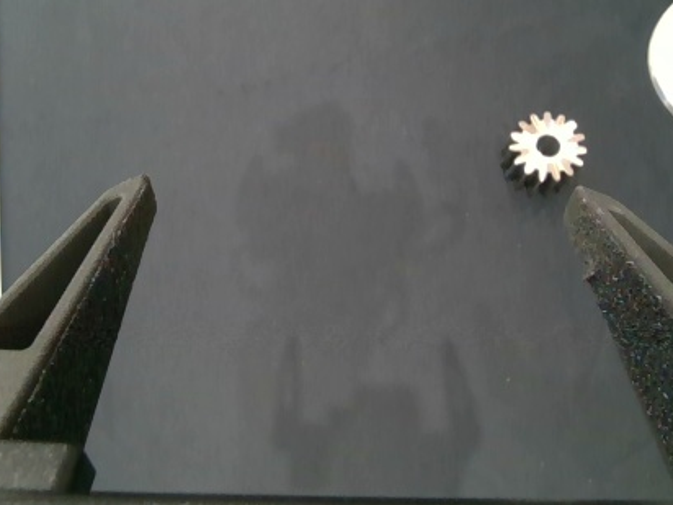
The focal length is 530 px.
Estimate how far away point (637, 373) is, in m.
0.097
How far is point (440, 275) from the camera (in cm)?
37.2
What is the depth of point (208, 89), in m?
0.430
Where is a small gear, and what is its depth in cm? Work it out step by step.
Location: (543, 152)
Endpoints: (529, 188), (562, 115)
Apparent span = √((562 − 529)² + (188 − 115)²) = 80 px
True span ≈ 5.4 cm
Distance = focal length × true span ÷ apparent span = 530 × 5.4 ÷ 80 = 35.8 cm
